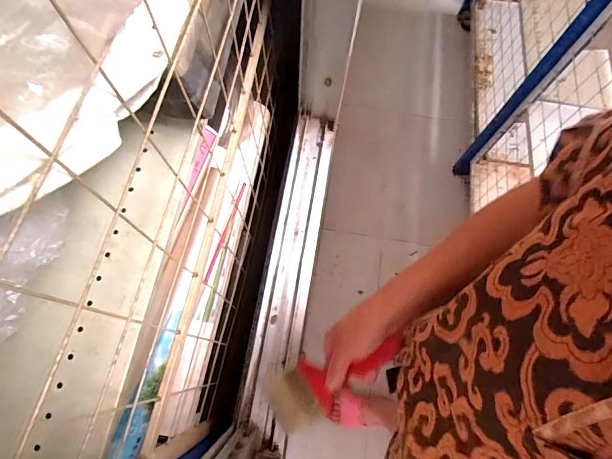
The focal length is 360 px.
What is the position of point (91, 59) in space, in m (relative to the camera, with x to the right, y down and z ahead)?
(-0.108, -0.085, 0.181)

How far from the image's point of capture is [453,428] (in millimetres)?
253

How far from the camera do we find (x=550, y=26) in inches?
39.85

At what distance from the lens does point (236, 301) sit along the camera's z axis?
0.603 meters

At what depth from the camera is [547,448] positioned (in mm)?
183

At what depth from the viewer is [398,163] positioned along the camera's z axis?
160.5 cm

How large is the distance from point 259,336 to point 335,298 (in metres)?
0.741

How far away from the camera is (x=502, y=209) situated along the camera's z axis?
356 mm

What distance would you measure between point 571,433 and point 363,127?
56.96 inches

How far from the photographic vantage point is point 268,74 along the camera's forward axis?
593 mm

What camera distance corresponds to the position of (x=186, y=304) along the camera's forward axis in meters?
0.371

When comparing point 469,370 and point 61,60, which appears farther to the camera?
point 469,370

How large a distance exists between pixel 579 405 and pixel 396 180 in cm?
150.6

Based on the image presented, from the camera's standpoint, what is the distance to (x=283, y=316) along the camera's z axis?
0.554 metres

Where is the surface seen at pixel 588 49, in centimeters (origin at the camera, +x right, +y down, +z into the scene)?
(67.3, -43.0, 86.4)

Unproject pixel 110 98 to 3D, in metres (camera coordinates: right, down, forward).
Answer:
(-0.111, -0.074, 0.205)

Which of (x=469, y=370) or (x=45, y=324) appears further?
(x=45, y=324)

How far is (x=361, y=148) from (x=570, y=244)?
138.4cm

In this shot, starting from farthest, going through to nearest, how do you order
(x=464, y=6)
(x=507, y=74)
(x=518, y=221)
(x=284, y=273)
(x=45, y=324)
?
(x=464, y=6)
(x=507, y=74)
(x=284, y=273)
(x=518, y=221)
(x=45, y=324)

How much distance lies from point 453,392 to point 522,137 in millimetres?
1085

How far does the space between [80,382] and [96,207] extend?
0.504 feet

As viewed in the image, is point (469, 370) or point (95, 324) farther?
point (95, 324)

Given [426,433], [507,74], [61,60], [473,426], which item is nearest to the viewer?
[61,60]
